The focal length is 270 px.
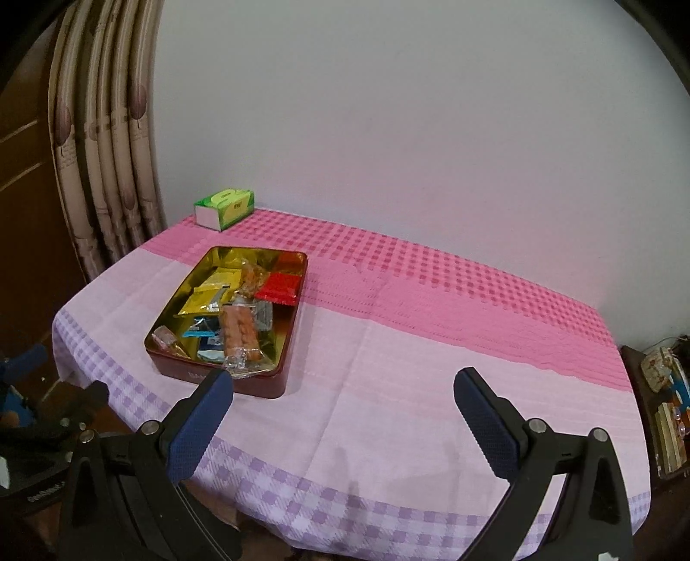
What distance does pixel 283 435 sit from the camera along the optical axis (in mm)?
249

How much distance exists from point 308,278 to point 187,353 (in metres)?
0.245

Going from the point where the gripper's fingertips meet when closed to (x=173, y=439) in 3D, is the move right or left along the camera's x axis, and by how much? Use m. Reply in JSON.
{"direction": "left", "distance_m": 0.052}

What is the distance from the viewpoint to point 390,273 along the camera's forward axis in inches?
19.68

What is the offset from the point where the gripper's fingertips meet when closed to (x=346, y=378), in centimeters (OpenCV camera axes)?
(0.1, 6.7, 18.5)

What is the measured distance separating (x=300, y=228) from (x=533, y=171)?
55.5 centimetres

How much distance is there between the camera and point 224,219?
22.40 inches

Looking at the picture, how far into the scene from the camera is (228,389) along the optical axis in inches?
3.94

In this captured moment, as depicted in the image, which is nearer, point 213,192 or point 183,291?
point 183,291

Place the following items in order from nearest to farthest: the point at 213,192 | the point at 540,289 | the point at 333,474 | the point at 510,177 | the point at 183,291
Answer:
the point at 333,474
the point at 183,291
the point at 510,177
the point at 540,289
the point at 213,192

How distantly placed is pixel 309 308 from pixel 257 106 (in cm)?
54.2

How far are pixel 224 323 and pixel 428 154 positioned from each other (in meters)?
0.502

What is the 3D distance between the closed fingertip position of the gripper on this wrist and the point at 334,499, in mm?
174

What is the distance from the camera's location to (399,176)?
1.778 feet

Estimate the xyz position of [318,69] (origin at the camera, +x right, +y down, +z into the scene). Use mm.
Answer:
(-59, -504, 439)

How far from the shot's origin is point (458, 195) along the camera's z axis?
20.42 inches

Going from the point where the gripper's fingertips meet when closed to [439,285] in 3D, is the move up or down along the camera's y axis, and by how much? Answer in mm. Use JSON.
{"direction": "up", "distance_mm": 52}

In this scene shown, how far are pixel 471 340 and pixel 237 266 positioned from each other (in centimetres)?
41.6

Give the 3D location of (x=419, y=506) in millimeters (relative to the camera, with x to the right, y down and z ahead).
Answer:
(74, 211, 194)

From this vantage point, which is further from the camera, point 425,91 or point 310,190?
point 310,190

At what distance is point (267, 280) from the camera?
40.5 cm

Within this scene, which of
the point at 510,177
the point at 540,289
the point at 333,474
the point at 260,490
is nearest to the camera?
the point at 260,490

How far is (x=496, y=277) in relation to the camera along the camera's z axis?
0.542 metres

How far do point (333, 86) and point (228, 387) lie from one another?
2.010 feet

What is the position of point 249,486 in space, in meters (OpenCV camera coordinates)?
(-0.093, 0.186, 0.197)

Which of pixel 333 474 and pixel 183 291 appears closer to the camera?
pixel 333 474

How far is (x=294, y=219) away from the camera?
0.654m
